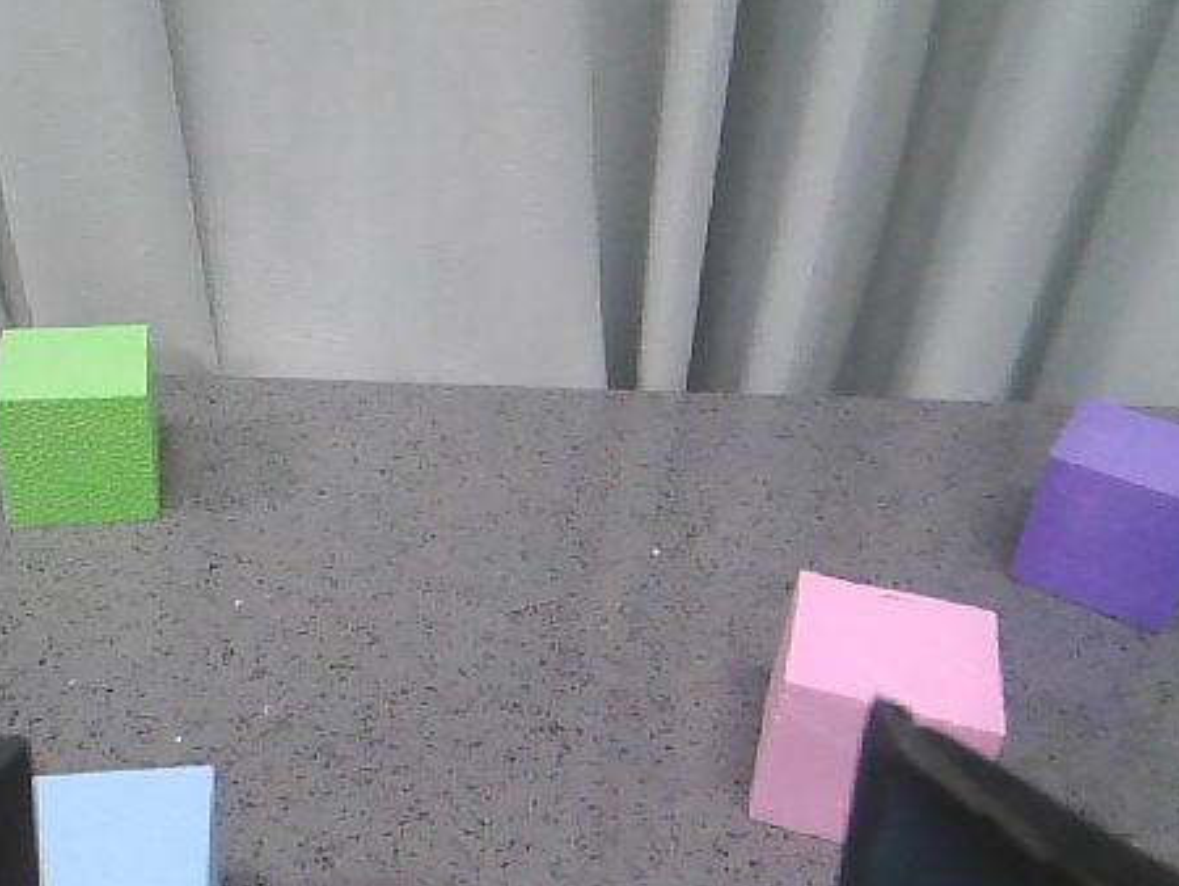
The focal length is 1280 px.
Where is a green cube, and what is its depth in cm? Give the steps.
Position in the image: (74, 423)
Endpoints: (67, 328), (78, 522)
Span in pixels = √((78 − 67)² + (522 − 328)²) = 194 px
True span ≈ 8.2 cm
Distance from the camera = focal length × true span / span in pixels = 1280 × 8.2 / 194 = 54.1 cm
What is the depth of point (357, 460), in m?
0.58
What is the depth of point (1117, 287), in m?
0.66
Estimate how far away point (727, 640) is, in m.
0.49
